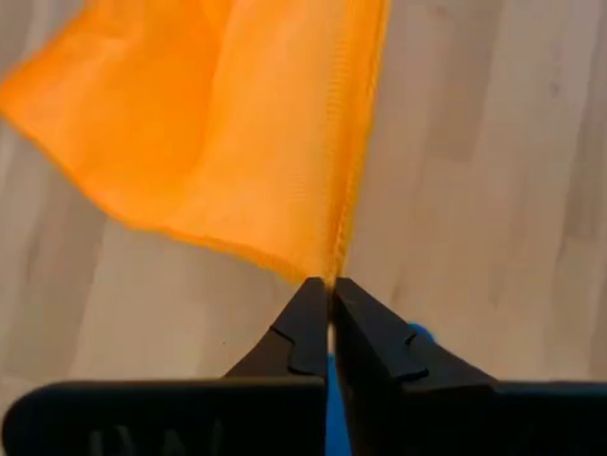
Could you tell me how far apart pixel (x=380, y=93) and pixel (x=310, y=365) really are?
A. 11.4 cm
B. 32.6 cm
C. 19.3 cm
B
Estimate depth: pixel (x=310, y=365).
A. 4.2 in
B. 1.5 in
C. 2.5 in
C
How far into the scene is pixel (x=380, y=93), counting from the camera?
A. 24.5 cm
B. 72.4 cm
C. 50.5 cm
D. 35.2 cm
D
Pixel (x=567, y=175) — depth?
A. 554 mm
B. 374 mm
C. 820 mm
B
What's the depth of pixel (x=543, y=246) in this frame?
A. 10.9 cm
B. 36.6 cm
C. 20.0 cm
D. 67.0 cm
B
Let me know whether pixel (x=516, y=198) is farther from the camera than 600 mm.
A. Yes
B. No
B
